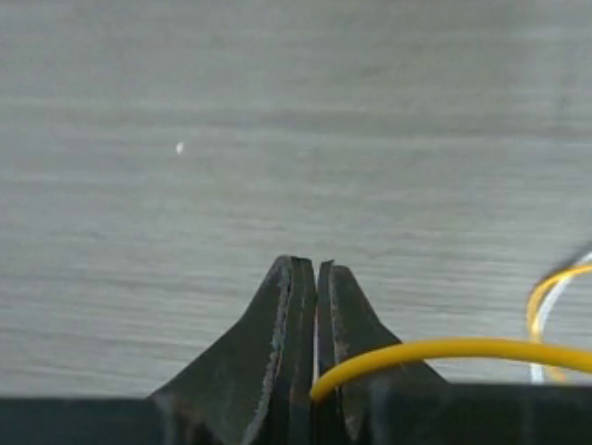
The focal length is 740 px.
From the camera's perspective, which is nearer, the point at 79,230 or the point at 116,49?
the point at 116,49

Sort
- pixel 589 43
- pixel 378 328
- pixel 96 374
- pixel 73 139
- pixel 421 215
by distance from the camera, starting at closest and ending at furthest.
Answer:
1. pixel 378 328
2. pixel 589 43
3. pixel 421 215
4. pixel 73 139
5. pixel 96 374

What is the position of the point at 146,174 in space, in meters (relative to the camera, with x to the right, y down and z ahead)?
(-0.058, -0.019, 0.286)

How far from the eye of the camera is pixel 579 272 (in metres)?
0.255

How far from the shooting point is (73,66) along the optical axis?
0.283 m

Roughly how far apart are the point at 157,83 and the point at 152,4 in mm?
29

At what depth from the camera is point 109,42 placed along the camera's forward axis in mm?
277

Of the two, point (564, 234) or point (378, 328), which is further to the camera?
point (564, 234)

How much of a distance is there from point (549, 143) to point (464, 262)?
0.052 m

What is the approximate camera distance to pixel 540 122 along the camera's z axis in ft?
0.808

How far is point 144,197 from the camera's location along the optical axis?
11.36 inches

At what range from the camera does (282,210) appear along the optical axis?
0.276 metres

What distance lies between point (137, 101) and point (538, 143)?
14.8 centimetres

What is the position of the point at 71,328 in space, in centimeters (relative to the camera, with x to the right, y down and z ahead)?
(-9.3, 4.4, 31.1)

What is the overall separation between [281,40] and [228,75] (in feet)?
0.078

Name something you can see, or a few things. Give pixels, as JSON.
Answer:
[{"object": "yellow strand", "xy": [514, 348]}]

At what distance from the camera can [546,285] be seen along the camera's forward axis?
259 millimetres

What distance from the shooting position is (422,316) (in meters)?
0.273
